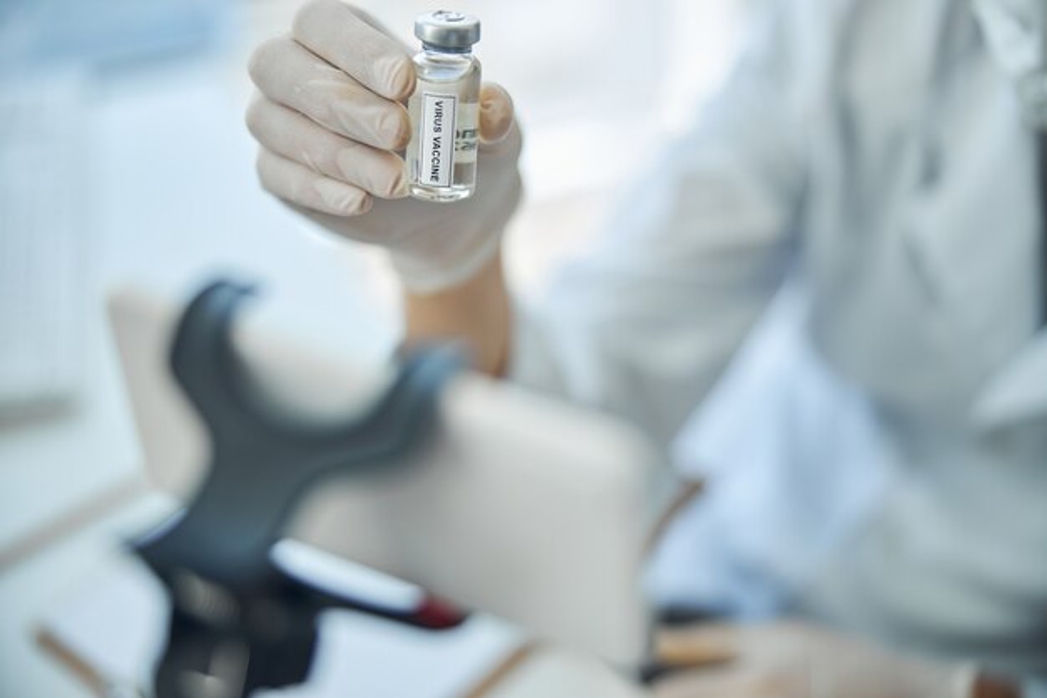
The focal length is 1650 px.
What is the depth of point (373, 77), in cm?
53.0
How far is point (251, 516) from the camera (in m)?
0.628
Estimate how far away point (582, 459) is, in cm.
54.5
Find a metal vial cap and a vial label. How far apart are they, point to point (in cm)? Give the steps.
Metal vial cap: pixel (447, 30), depth ≈ 50.1 cm
Vial label: pixel (437, 139), depth ≈ 51.7 cm
Gap in the image plane ≈ 3.1 cm
Depth gap = 51.7 - 50.1 = 1.6 cm
Distance = √(gap in the image plane² + depth gap²) = √(3.1² + 1.6²) = 3.5 cm
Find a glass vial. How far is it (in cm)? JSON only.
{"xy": [445, 107], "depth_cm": 51.4}
